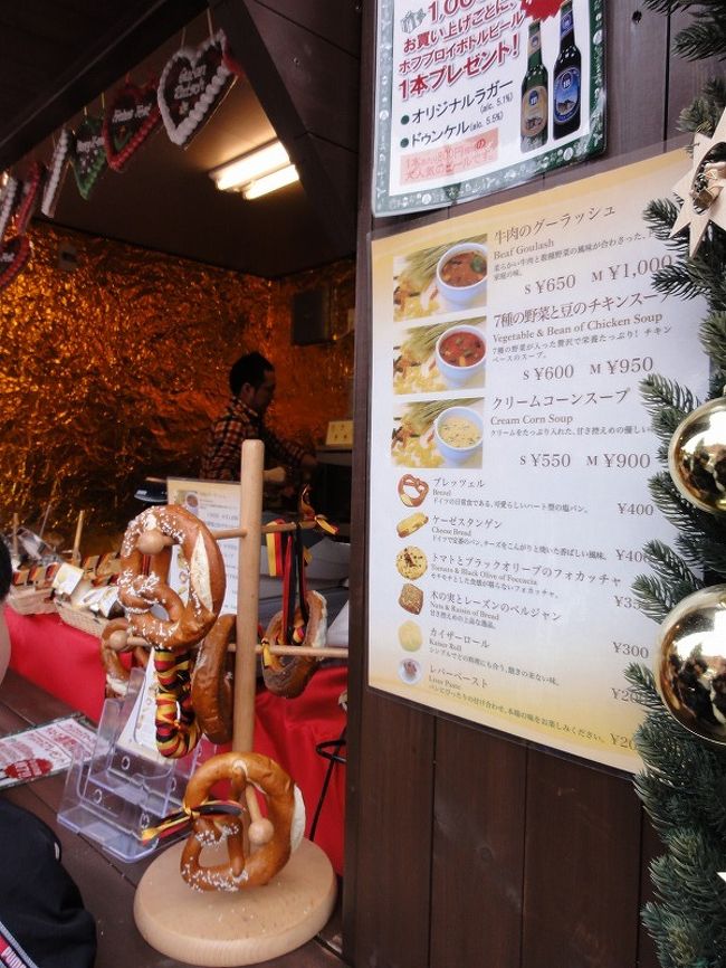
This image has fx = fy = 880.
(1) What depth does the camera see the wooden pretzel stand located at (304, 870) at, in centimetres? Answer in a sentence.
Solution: The wooden pretzel stand located at (304, 870) appears at a camera distance of 99.7 centimetres.
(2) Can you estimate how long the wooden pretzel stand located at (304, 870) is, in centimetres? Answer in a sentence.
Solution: End to end, the wooden pretzel stand located at (304, 870) spans about 55.3 centimetres.
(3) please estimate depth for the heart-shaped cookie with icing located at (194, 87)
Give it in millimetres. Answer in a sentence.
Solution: The camera is separated from the heart-shaped cookie with icing located at (194, 87) by 1232 millimetres.
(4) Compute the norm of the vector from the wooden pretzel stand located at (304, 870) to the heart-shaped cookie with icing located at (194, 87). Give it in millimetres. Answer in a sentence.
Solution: Between the wooden pretzel stand located at (304, 870) and the heart-shaped cookie with icing located at (194, 87), the distance is 1028 millimetres.
